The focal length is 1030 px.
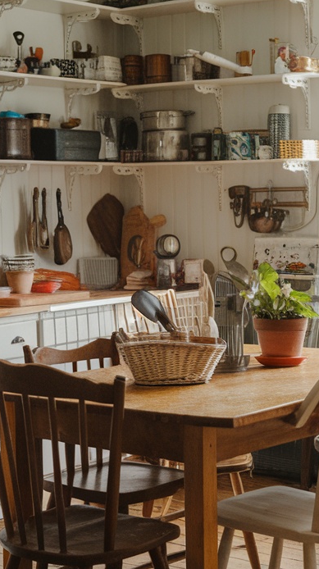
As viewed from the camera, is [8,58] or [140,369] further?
[8,58]

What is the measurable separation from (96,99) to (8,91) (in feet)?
2.36

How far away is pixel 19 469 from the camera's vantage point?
2.73 metres

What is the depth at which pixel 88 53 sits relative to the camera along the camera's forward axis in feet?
17.7

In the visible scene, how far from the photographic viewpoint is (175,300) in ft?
14.5

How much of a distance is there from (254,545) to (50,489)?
3.09 ft

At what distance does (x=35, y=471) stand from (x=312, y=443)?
2073mm

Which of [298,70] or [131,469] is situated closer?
[131,469]

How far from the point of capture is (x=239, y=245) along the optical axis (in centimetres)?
532

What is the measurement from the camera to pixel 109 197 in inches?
224

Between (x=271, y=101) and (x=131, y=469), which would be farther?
(x=271, y=101)

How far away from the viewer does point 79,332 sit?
4.79 metres

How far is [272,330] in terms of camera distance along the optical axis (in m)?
3.27

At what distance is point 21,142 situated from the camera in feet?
15.9

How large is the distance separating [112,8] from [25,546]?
135 inches

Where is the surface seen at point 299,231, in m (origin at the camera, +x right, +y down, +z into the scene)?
(0.70, -0.26, 5.10)

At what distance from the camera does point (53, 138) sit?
16.5 feet

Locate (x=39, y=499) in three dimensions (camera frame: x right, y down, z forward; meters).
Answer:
(-0.30, 0.53, 2.57)

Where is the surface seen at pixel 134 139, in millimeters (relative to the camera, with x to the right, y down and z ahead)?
(-134, -787, 5596)

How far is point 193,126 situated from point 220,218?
20.6 inches

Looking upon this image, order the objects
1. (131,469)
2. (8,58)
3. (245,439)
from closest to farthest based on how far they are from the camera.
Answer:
(245,439), (131,469), (8,58)

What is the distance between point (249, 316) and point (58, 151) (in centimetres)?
125

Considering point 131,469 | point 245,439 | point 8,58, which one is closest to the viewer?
point 245,439
